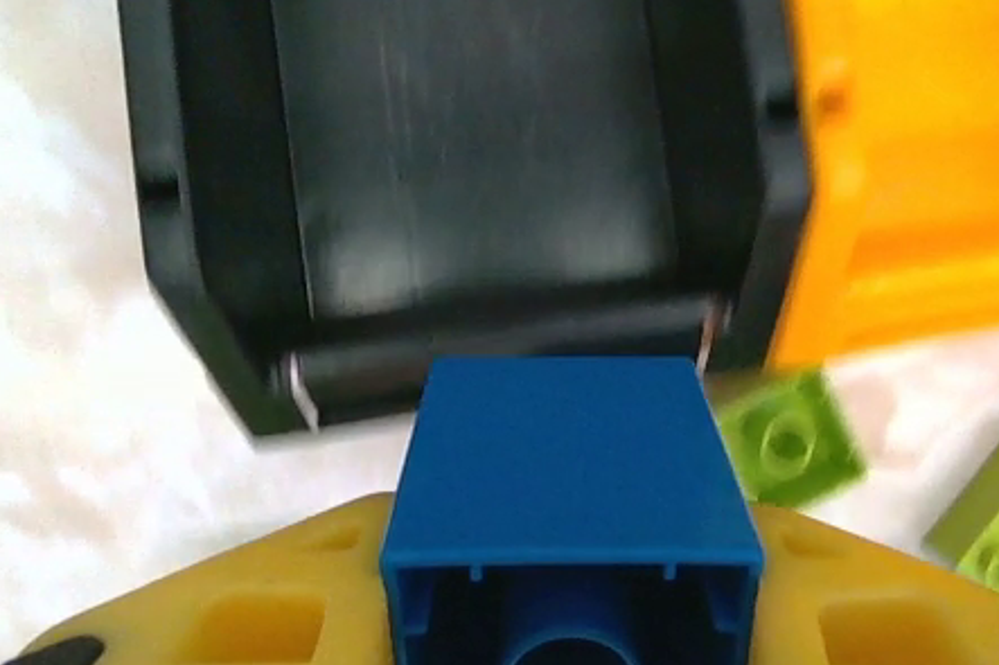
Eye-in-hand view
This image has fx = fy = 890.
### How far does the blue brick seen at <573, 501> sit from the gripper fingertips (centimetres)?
2.3 cm

